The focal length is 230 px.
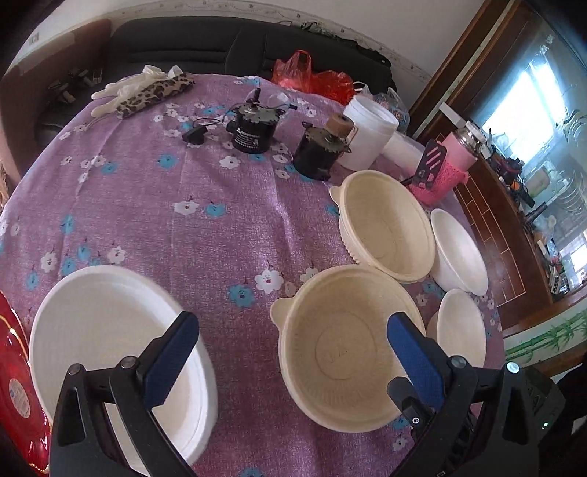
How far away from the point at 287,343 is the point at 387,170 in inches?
14.93

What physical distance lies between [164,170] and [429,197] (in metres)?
0.434

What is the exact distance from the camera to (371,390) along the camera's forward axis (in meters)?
0.178

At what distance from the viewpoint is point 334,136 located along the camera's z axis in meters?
0.282

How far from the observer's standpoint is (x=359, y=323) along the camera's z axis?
0.221 m

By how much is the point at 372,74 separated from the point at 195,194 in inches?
54.46

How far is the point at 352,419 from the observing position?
13.4 cm

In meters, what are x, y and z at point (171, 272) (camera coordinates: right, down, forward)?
(-0.111, 0.023, 0.184)

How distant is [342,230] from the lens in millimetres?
236

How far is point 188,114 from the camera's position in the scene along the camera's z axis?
299mm

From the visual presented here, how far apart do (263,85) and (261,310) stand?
464 mm

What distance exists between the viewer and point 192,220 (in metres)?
0.214

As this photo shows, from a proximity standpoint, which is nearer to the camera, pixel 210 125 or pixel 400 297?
pixel 400 297

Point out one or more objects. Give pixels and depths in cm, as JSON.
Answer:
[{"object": "leopard-print cloth", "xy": [154, 94], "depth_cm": 27.7}, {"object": "purple flowered tablecloth", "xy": [154, 206], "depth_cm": 20.7}, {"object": "small black plug", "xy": [194, 135], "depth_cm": 26.1}, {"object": "white tub", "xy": [366, 132], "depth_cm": 28.5}, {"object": "red plastic bag", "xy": [311, 75], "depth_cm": 78.1}]

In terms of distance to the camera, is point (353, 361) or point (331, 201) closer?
point (353, 361)

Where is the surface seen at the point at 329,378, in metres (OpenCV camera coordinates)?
(0.034, 0.122, 0.183)

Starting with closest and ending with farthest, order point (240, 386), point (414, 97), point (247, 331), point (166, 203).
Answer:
point (240, 386) < point (247, 331) < point (166, 203) < point (414, 97)

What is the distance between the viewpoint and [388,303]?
0.209m
